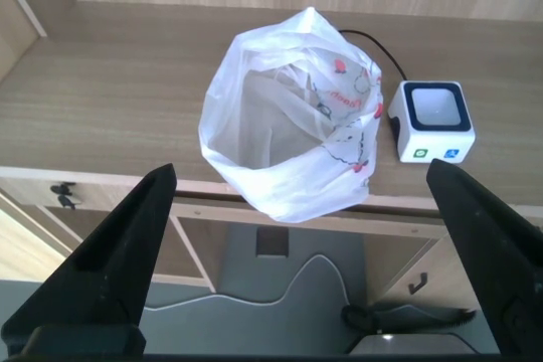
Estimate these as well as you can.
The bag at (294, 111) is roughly 27 centimetres across.
